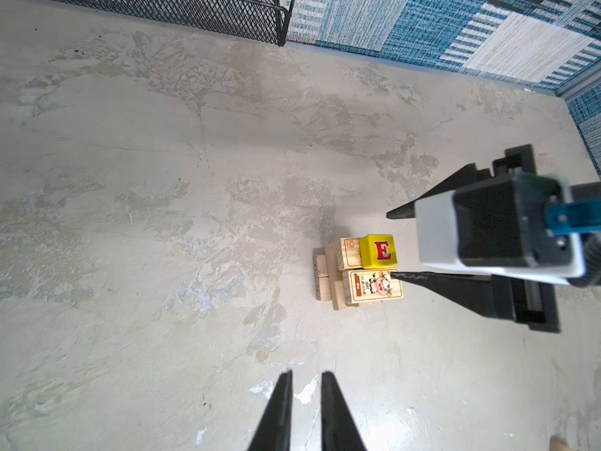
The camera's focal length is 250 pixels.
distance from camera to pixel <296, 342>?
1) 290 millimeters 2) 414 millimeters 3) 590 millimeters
1) 290 millimeters
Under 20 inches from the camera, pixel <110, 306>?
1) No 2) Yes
2) Yes
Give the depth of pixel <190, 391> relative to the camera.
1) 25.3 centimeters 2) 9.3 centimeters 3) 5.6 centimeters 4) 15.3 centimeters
1) 25.3 centimeters
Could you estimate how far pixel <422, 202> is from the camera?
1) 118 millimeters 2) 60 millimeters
1) 118 millimeters
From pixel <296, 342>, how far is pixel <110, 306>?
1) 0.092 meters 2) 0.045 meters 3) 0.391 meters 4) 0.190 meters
4) 0.190 meters
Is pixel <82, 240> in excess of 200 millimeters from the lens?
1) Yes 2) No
1) Yes
